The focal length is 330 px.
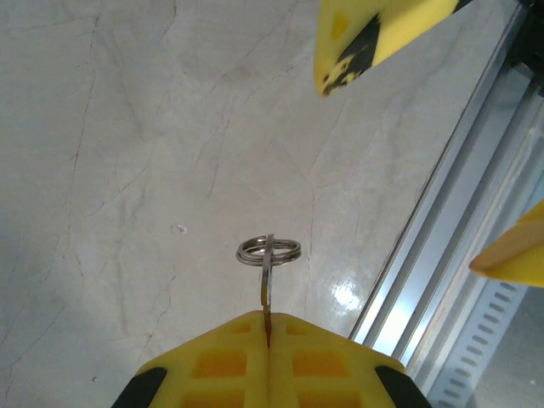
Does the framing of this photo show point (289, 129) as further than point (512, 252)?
Yes

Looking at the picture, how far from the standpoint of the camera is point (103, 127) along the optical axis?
0.24m

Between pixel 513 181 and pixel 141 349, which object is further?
pixel 513 181

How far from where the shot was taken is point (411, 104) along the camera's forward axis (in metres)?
0.27

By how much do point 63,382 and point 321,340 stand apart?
27.2 centimetres

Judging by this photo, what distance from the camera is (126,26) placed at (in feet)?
0.77

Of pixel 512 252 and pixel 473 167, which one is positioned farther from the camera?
pixel 473 167

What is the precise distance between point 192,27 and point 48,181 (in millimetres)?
152

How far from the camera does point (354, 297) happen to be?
0.28 metres

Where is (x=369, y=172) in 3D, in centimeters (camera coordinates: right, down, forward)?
(8.2, -2.6, 26.9)

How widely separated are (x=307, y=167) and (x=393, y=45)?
0.16 meters

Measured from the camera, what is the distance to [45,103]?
9.18 inches

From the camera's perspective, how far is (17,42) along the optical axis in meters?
0.23

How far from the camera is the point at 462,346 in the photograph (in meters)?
0.30

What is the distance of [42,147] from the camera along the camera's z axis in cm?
23.6

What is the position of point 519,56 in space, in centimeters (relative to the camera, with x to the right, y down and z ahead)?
(20.4, -12.0, 26.7)

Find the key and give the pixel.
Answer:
(265, 291)

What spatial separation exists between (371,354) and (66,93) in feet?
0.85
